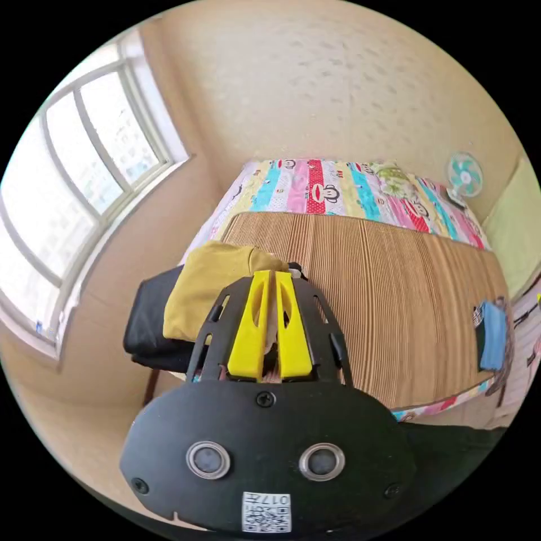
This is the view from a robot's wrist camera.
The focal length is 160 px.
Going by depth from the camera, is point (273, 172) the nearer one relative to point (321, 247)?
No.
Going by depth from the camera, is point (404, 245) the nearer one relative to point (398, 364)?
No.
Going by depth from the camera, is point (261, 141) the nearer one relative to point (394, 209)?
No.
